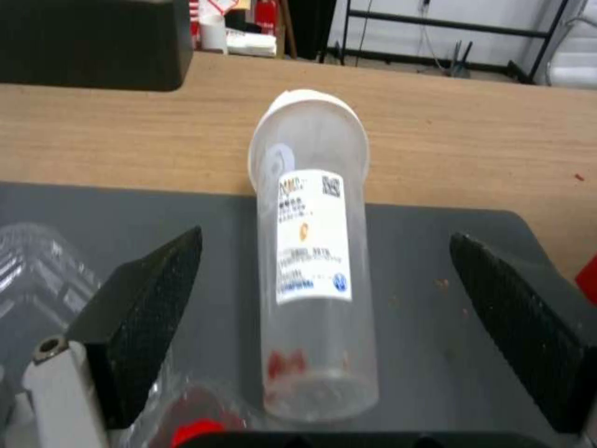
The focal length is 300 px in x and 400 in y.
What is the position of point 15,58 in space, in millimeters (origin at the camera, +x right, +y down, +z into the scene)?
(-317, -140, 334)

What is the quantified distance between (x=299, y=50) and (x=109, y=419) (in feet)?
8.468

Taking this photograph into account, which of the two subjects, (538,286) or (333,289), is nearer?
(538,286)

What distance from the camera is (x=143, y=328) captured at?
8.1cm

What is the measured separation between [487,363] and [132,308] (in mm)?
218

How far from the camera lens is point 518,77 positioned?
2.423 metres

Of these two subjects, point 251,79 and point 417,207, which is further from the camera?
point 251,79

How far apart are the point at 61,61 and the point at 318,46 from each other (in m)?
2.278

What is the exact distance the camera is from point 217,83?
0.395 metres

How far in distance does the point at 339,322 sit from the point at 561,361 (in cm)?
8.4

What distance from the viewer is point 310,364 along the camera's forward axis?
0.135m

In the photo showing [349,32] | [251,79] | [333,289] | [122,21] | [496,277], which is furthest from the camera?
[349,32]

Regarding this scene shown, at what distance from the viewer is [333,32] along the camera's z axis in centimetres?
235.6

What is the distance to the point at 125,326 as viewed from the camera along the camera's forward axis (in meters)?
0.073

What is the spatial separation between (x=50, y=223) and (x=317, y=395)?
235 mm

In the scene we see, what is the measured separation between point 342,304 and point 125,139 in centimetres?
27.6

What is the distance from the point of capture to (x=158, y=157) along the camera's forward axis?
0.974ft

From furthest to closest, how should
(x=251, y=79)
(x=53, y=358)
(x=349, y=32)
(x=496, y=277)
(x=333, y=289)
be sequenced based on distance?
(x=349, y=32), (x=251, y=79), (x=333, y=289), (x=496, y=277), (x=53, y=358)

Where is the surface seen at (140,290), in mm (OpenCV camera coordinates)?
(-43, 14, 82)

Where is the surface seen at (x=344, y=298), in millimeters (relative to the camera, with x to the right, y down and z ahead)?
(22, 27, 147)

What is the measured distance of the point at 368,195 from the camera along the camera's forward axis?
294 millimetres

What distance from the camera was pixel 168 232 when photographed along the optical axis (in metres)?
0.240
